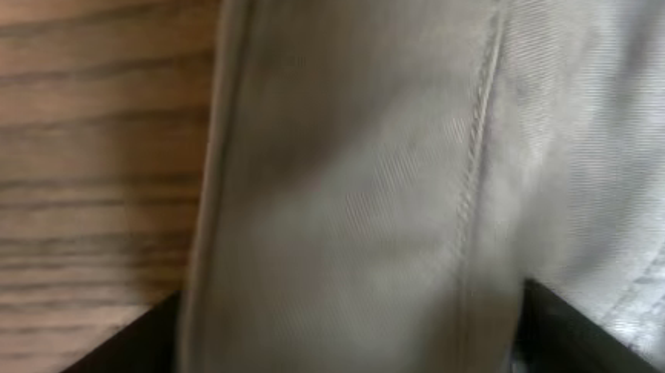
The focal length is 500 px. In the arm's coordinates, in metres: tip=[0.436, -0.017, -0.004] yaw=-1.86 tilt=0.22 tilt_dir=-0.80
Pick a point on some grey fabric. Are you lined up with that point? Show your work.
Grey fabric: pixel (539, 45)
Going straight down, the gripper lands at: (367, 302)
Error right in the picture ≈ 0.029 m
Error up in the picture ≈ 0.048 m
Picture right, in the arm's axes = (cos(yaw), sin(yaw)) = (cos(-1.86), sin(-1.86)) = (-0.285, -0.958)
Picture up, in the arm's axes = (-sin(yaw), cos(yaw)) = (0.958, -0.285)
Move = error right * picture right + error up * picture up = 0.029 * (-0.285, -0.958) + 0.048 * (0.958, -0.285) = (0.038, -0.041) m
Goal = tip + move = (0.436, -0.017) + (0.038, -0.041) = (0.474, -0.058) m
Distance to move = sqrt(0.038^2 + (-0.041)^2) = 0.056 m
Lined up (within 0.02 m)? 0.056 >= 0.02, so no
